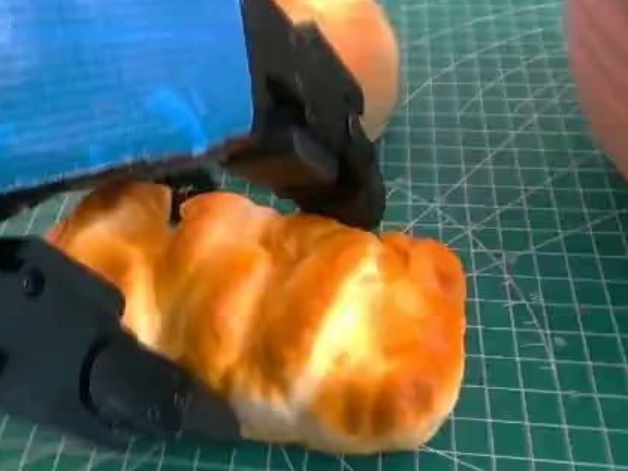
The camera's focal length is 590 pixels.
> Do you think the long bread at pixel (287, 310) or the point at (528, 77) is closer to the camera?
The long bread at pixel (287, 310) is nearer.
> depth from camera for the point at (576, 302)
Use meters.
0.178 m.
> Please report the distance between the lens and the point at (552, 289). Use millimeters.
181 mm, roughly.
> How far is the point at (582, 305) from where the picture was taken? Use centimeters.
I'd say 17.8 cm.
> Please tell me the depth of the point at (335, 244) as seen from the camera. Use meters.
Depth: 0.127 m.
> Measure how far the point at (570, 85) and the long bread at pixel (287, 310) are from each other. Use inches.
Around 7.1 in.
